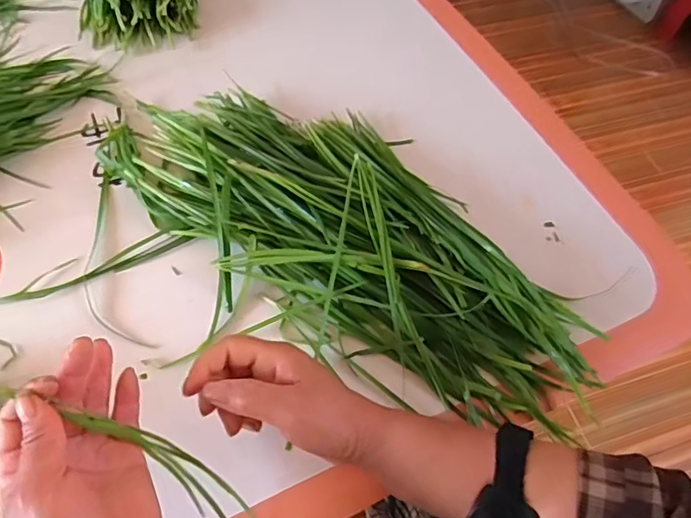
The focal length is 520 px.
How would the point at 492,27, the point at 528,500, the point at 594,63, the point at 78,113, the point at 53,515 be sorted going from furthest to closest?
the point at 492,27 > the point at 594,63 > the point at 78,113 > the point at 528,500 > the point at 53,515

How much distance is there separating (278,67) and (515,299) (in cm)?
36.0

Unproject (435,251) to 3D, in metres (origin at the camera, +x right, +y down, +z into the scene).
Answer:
(0.073, -0.006, 0.419)

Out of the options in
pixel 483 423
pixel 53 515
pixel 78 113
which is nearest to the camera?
pixel 53 515

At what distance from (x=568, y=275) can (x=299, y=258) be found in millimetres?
230

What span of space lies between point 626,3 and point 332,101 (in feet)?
5.31

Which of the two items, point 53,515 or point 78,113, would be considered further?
point 78,113

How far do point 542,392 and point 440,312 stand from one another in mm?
96

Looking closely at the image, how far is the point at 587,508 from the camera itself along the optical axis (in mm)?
301

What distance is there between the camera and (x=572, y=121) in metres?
1.63

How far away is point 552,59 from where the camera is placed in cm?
164.4

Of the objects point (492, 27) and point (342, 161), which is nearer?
point (342, 161)

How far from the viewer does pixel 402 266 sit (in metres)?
0.41

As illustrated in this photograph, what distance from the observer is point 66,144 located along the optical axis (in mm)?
515

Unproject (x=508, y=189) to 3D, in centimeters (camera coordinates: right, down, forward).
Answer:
(15.5, -6.6, 49.4)

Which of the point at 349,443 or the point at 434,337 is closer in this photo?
the point at 349,443

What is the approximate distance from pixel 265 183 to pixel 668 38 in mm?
1706

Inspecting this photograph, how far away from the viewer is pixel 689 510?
28.4 centimetres

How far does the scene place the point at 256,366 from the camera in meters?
0.33

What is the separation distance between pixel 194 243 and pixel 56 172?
0.536 ft

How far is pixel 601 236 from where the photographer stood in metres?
0.46

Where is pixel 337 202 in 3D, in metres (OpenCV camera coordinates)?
(-0.007, -0.045, 0.425)

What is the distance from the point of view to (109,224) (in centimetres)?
46.7
